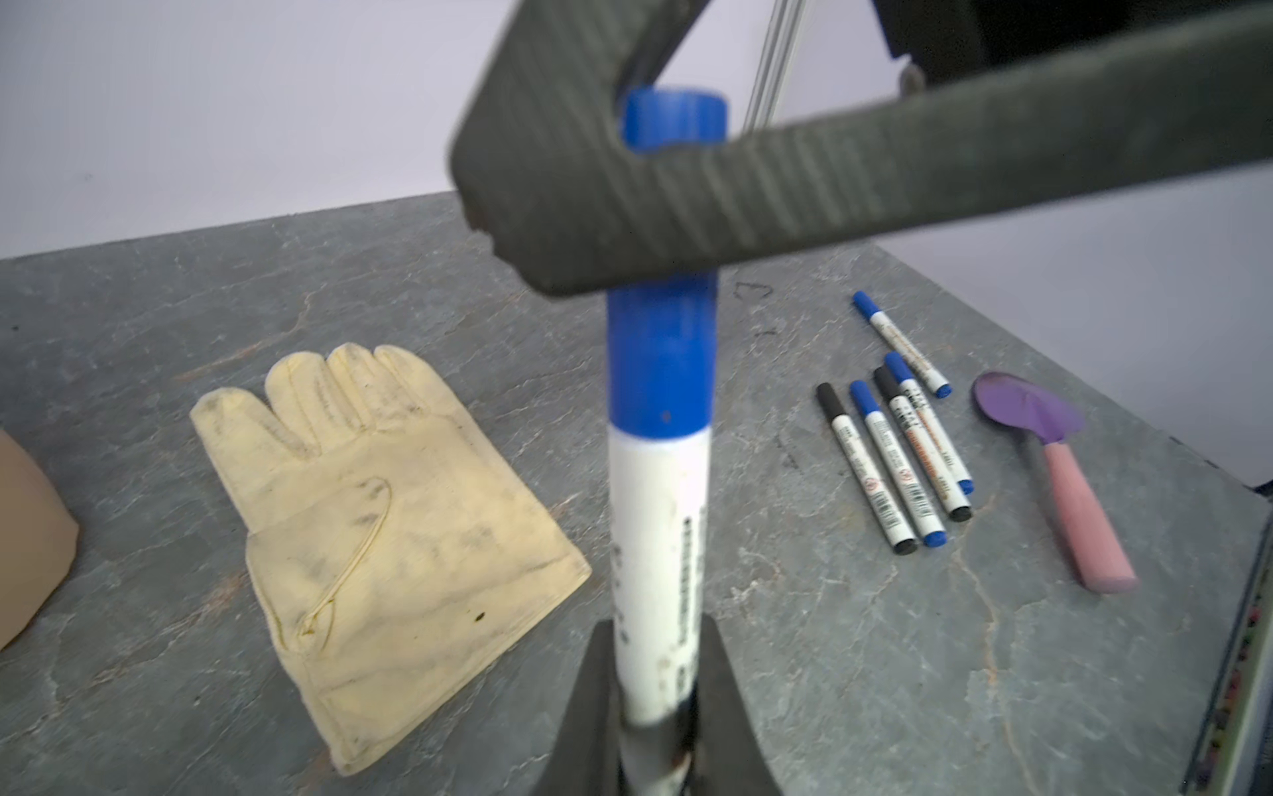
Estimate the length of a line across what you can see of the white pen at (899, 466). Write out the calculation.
True span ~ 13.6 cm
Edge pixels: (857, 381), (939, 546)
Span in pixels = sqrt((939 - 857)**2 + (546 - 381)**2) = 184 px
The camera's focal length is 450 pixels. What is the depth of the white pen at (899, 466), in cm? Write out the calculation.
Distance = focal length * true span / span in pixels = 450 * 13.6 / 184 = 33.3 cm
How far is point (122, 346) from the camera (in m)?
0.318
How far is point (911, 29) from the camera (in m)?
0.063
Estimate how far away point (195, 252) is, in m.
0.394
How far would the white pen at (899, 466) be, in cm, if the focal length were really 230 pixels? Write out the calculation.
Distance = focal length * true span / span in pixels = 230 * 13.6 / 184 = 17.0 cm
